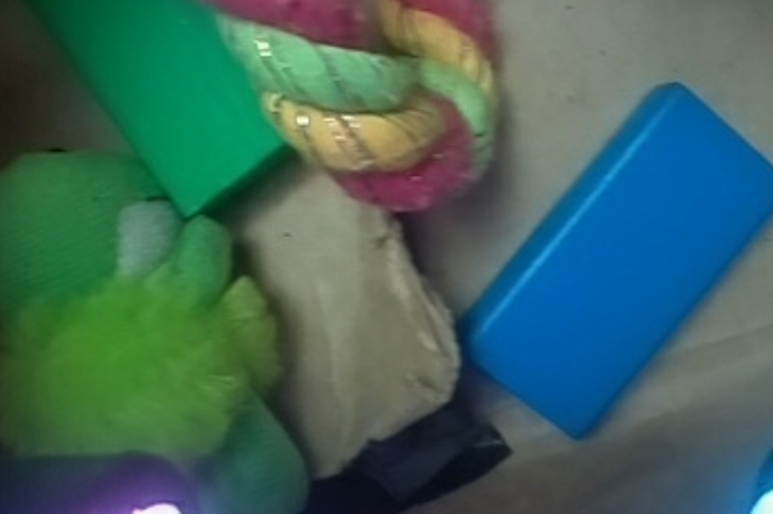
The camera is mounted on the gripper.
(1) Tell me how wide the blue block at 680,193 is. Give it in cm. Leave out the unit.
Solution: 3.2
